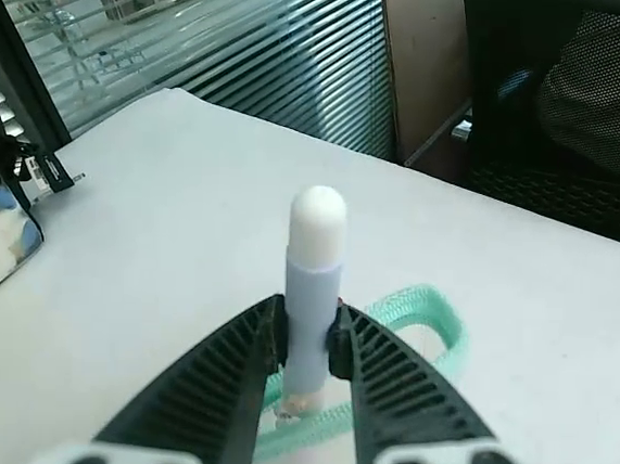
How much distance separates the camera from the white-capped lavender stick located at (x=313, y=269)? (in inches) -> Around 5.0 inches
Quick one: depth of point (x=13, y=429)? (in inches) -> Around 15.1 inches
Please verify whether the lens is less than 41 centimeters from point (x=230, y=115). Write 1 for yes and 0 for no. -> 0
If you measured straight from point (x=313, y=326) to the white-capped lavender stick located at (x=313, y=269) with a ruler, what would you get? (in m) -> Around 0.018 meters
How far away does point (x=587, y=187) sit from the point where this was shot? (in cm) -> Around 66.1 centimeters
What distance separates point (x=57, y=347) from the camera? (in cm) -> Around 43.7 centimeters
